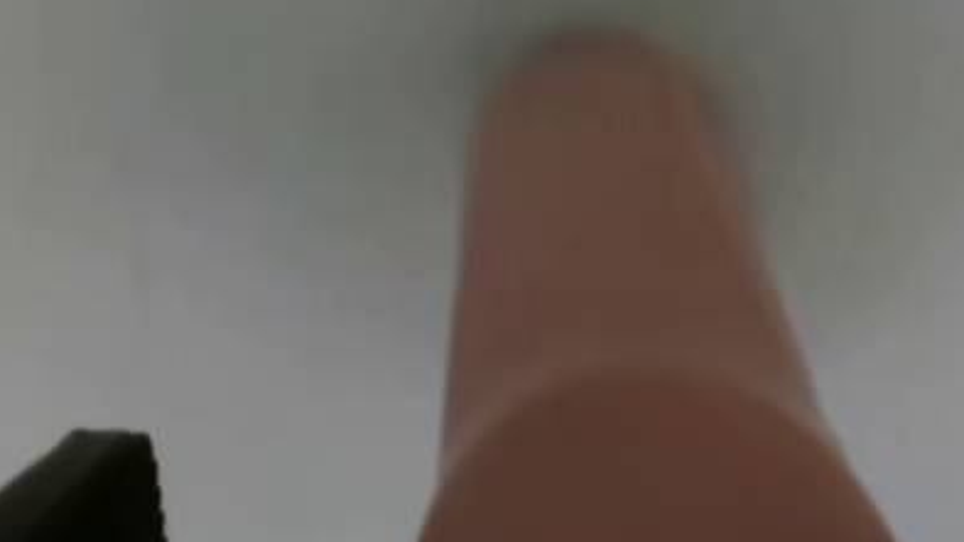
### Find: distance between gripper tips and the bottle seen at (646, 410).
3.5 cm

